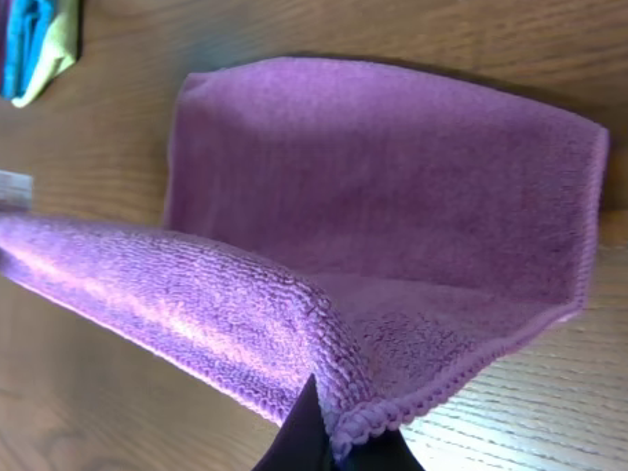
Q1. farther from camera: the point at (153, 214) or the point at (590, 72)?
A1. The farther one is the point at (153, 214).

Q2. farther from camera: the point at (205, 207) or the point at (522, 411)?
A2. The farther one is the point at (205, 207).

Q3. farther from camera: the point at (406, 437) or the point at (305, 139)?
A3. The farther one is the point at (305, 139).

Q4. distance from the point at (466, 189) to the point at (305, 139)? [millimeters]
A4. My estimate is 107mm.

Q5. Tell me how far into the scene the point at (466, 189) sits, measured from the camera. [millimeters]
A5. Estimated at 204mm.

